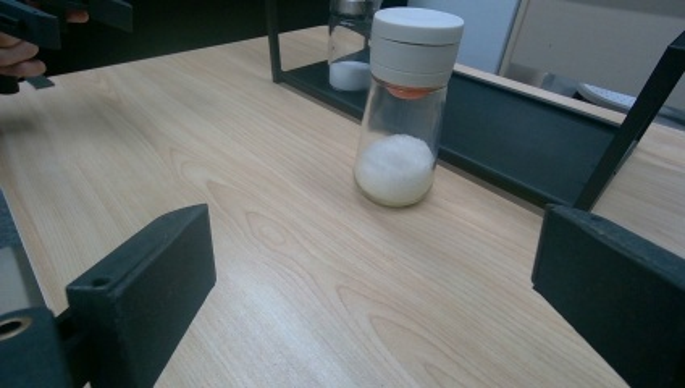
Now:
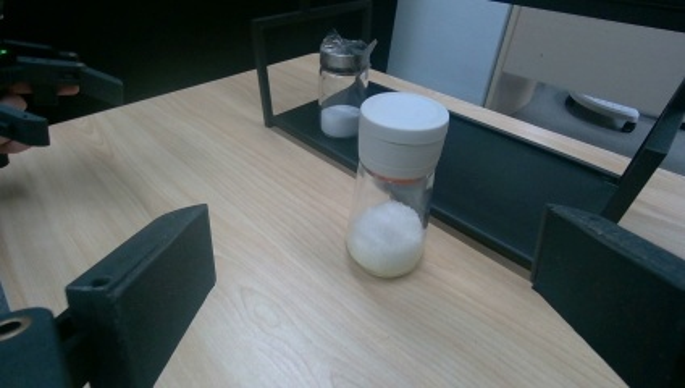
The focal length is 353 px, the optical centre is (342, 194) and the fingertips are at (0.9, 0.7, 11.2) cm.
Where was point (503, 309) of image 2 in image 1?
[513, 238]
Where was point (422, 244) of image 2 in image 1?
[431, 173]
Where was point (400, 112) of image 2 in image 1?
[415, 16]
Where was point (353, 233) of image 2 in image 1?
[361, 161]
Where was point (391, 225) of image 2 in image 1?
[401, 154]
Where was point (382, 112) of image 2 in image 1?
[395, 15]
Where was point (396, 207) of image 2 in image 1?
[406, 139]
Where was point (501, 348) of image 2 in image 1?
[511, 270]
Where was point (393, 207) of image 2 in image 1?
[402, 139]
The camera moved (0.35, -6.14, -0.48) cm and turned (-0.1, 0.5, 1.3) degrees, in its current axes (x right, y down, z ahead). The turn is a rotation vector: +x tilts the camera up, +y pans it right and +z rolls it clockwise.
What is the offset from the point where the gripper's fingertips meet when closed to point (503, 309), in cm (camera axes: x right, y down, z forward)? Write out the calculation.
In image 1: (513, 238)
Lens distortion: small
Corrected for the turn = (513, 238) rotated by (0.1, -0.5, -1.3) degrees = (510, 233)
Parallax in y = 233 - 309 = -76 px
Pixels from centre = 233 - 194 = 39 px
Depth = (focal length * move down - pixels from centre * move ahead) / parallax = (353 * (-6.14) - 39 * (-0.48)) / (-76) = (-2167.42 - (-18.72)) / (-76) = -2148.7 / (-76) = 28.3 cm
Right of the camera = (x - centre x) * depth / focal length = (503 - 342) * 28.3 / 353 = 12.9 cm
Down from the camera = (y - centre y) * depth / focal length = (309 - 194) * 28.3 / 353 = 9.2 cm
From the fingertips = (right, down, depth) - fingertips = (12.9, 9.2, 28.3) - (0.9, 0.7, 11.2) = (12.0, 8.5, 17.1) cm
Between the fingers? no
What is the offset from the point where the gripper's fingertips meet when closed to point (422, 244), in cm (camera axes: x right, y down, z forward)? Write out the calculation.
In image 1: (431, 173)
Lens distortion: small
Corrected for the turn = (431, 173) rotated by (0.1, -0.5, -1.3) degrees = (427, 170)
Parallax in y = 170 - 244 = -74 px
Pixels from centre = 170 - 194 = -24 px
Depth = (focal length * move down - pixels from centre * move ahead) / parallax = (353 * (-6.14) - (-24) * (-0.48)) / (-74) = (-2167.42 - 11.52) / (-74) = -2178.94 / (-74) = 29.4 cm
Right of the camera = (x - centre x) * depth / focal length = (422 - 342) * 29.4 / 353 = 6.7 cm
Down from the camera = (y - centre y) * depth / focal length = (244 - 194) * 29.4 / 353 = 4.2 cm
From the fingertips = (right, down, depth) - fingertips = (6.7, 4.2, 29.4) - (0.9, 0.7, 11.2) = (5.8, 3.5, 18.2) cm
Between the fingers? no
